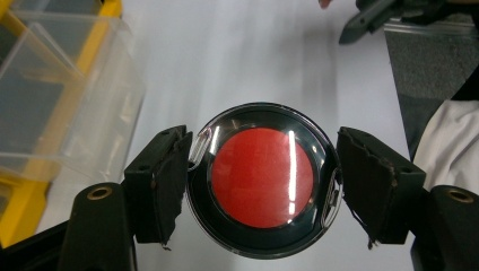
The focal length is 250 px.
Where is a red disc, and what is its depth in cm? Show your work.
Position in the image: (261, 171)
Endpoints: (211, 177), (312, 177)
Span in the image = 312 − 211 = 101 px
Physical span ≈ 3.3 cm
Distance = focal length × physical span ÷ span in the image = 250 × 3.3 ÷ 101 = 8.2 cm
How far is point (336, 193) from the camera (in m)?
0.079
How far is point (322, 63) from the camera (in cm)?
29.8
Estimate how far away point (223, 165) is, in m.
0.083
